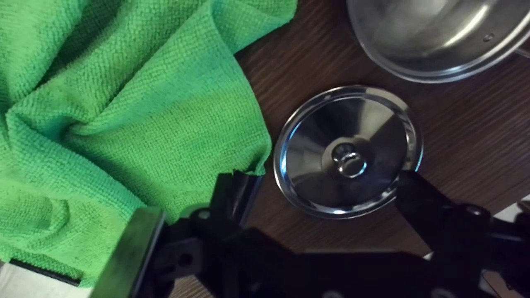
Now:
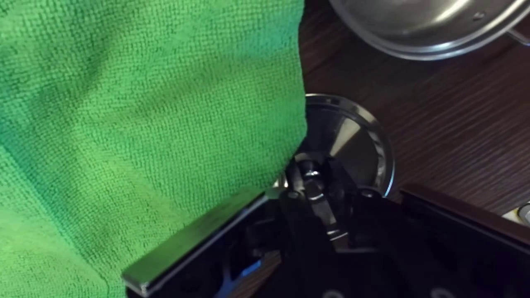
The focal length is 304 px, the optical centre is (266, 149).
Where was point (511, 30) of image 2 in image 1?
[519, 49]
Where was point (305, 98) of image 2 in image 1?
moved
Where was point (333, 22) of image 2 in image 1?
[363, 53]
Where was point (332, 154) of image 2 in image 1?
moved
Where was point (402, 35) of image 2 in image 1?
[423, 57]
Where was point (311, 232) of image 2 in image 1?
on the gripper
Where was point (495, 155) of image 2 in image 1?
[515, 145]
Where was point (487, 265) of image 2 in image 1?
on the gripper
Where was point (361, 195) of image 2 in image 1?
on the gripper
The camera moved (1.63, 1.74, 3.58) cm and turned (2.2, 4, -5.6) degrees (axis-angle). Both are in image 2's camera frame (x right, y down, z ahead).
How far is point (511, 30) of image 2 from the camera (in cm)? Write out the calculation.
Match in image 1: (519, 49)
Lens distortion: small
Corrected for the turn = (519, 49) rotated by (-2.2, -4, 5.6) degrees = (490, 89)
Disparity in y = 89 - 30 = 59 px
Pixels from centre = 89 - 149 = -60 px
Depth = (focal length * move down - pixels from centre * move ahead) / disparity = (304 * 1.74 - (-60) * 3.58) / 59 = (528.96 - (-214.8)) / 59 = 743.76 / 59 = 12.6 cm
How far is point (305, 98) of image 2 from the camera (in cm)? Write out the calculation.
Match in image 1: it moved, so can't triangulate
Depth ≈ 16.0 cm
